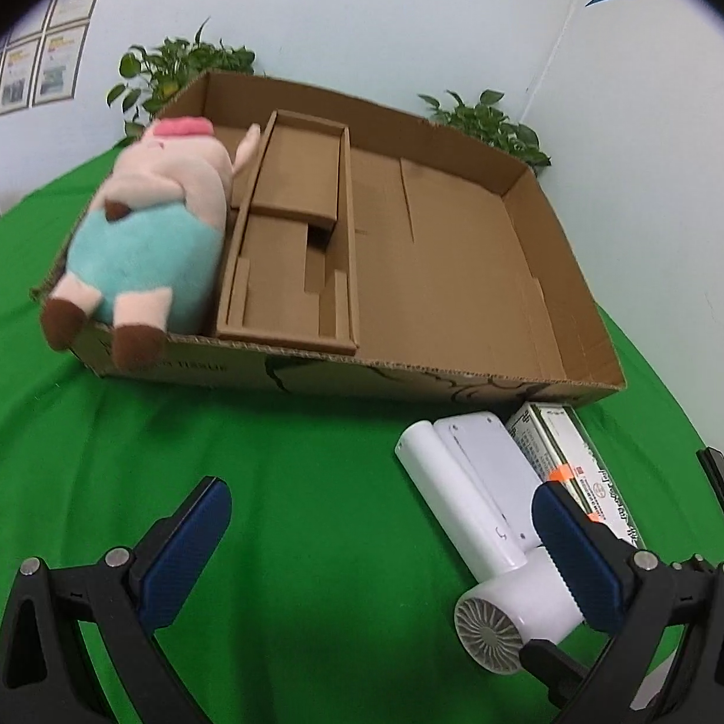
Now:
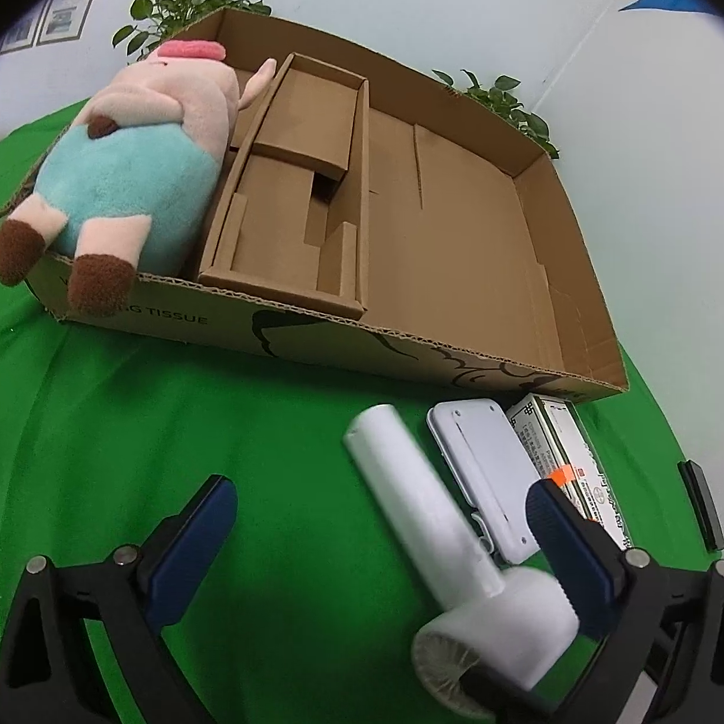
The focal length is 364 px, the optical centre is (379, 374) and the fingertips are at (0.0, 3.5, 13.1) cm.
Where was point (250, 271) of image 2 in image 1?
[259, 324]
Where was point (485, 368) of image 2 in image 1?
[475, 384]
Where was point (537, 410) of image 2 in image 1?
[534, 417]
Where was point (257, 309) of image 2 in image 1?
[267, 356]
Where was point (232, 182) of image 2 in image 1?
[235, 245]
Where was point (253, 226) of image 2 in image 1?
[258, 282]
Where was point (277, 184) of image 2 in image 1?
[275, 241]
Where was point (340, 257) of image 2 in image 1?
[334, 303]
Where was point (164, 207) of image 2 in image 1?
[180, 278]
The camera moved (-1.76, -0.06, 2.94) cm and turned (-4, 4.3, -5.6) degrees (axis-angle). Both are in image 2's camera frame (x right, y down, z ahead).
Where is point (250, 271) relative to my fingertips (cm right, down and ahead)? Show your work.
Same point in image 1: (259, 324)
Lens distortion: too large to triangulate
Estimated depth ≈ 17.7 cm
Right of the camera ≈ -6.8 cm
Down from the camera ≈ -5.4 cm
From the fingertips = (right, down, depth) − fingertips = (-6.8, -5.4, 17.7) − (0.0, 3.5, 13.1) = (-6.8, -8.9, 4.6) cm
Between the fingers? no
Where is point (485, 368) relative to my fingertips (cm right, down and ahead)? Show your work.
Same point in image 1: (475, 384)
Lens distortion: small
With the camera's turn undone = (475, 384) rotated by (4, -4.3, 5.6) degrees = (446, 366)
Parallax in x = 446 − 485 = -39 px
Pixels from centre = 446 − 379 = 67 px
Depth = (focal length × move right − pixels from centre × move ahead) ÷ parallax = (364 × (-1.76) − 67 × 2.94) ÷ (-39) = (-640.64 − 196.98) ÷ (-39) = -837.62 ÷ (-39) = 21.5 cm
Right of the camera = (x − centre x) × depth ÷ focal length = (485 − 379) × 21.5 ÷ 364 = 6.3 cm
Down from the camera = (y − centre y) × depth ÷ focal length = (368 − 374) × 21.5 ÷ 364 = -0.4 cm
From the fingertips = (right, down, depth) − fingertips = (6.3, -0.4, 21.5) − (0.0, 3.5, 13.1) = (6.3, -3.9, 8.4) cm
Between the fingers? no
